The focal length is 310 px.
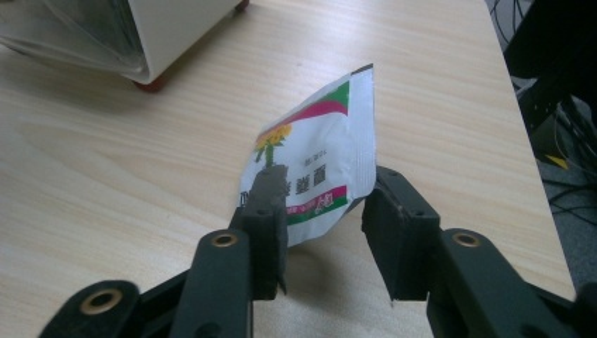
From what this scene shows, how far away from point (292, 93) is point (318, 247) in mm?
104

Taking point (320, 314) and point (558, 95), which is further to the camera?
point (558, 95)

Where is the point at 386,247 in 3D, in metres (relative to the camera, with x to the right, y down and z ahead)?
(0.023, 0.021, 0.081)

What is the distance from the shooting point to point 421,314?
0.12 metres

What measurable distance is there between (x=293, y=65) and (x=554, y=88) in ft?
4.14

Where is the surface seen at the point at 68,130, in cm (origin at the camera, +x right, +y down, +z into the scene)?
(-11.9, -2.0, 15.8)

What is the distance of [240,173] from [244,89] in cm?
6.6

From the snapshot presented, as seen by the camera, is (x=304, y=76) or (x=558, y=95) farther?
(x=558, y=95)

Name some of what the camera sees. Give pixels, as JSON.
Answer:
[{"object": "white foil sachet", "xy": [317, 158]}]

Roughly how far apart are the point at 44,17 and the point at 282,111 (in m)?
0.12

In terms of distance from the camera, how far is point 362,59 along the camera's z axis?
0.751 feet

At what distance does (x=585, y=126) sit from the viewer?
1.13 m

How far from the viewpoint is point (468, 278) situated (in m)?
0.06

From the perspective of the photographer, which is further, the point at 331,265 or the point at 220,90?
the point at 220,90

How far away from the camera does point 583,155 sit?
115.6cm

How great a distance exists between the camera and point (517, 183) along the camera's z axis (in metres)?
0.17

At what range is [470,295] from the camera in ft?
0.18

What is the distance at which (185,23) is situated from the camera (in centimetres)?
17.0
